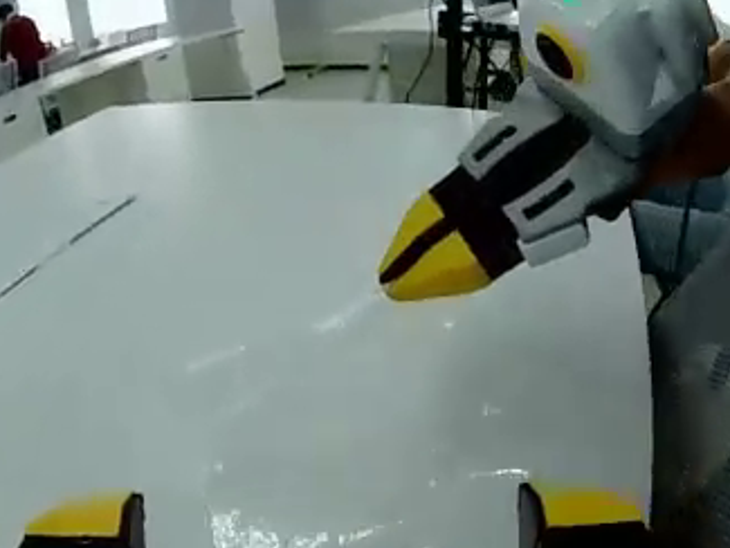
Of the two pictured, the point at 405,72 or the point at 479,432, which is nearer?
the point at 479,432

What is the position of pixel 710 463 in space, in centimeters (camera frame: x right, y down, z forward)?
(19.7, 10.5, 20.0)

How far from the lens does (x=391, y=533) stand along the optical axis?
21.0cm

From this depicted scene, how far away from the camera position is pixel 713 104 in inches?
6.89

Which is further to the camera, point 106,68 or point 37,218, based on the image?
point 106,68

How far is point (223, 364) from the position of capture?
31.3 centimetres

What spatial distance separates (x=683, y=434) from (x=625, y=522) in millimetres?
215

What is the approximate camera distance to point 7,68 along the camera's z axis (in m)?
2.99

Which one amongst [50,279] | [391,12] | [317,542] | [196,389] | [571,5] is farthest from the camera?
[391,12]

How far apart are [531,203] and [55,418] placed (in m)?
0.32

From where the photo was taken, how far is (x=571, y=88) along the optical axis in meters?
0.18

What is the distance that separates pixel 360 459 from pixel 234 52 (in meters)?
4.04

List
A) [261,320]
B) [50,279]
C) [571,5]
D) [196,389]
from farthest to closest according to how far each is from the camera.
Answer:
[50,279], [261,320], [196,389], [571,5]

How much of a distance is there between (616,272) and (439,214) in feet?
0.77

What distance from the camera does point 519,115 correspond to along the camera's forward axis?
222mm

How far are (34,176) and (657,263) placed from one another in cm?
111.4

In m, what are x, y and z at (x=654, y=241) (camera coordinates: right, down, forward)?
(0.502, -0.055, 0.712)

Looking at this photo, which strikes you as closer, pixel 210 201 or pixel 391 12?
pixel 210 201

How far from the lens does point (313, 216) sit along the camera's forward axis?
0.48m

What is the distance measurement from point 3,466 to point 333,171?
0.47m

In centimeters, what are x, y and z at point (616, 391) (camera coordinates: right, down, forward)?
(16.3, 7.5, 26.9)

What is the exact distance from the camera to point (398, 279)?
0.23 meters

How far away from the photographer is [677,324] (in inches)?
11.34
